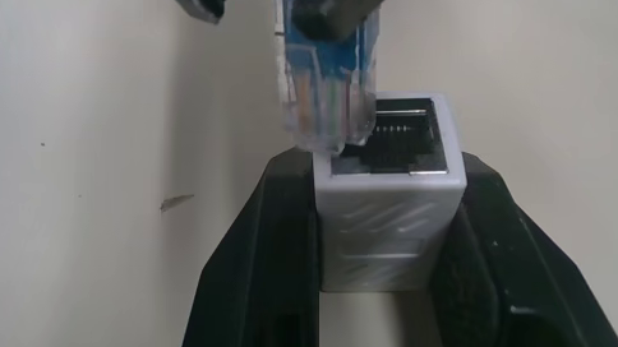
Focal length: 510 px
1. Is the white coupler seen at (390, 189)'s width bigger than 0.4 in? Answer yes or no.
yes
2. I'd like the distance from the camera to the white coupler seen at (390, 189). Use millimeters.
68
